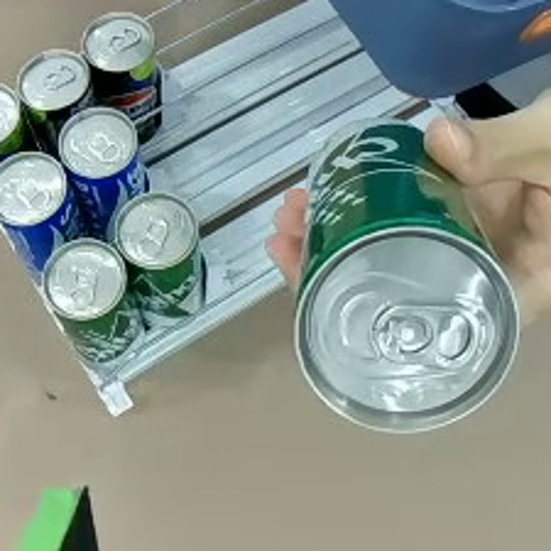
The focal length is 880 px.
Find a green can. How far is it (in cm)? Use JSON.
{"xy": [407, 314], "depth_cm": 22.2}
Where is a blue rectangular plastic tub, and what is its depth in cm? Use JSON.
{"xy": [451, 20], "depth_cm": 41.2}
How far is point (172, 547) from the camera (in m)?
0.602
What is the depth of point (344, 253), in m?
0.219
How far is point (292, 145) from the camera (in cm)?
71.5
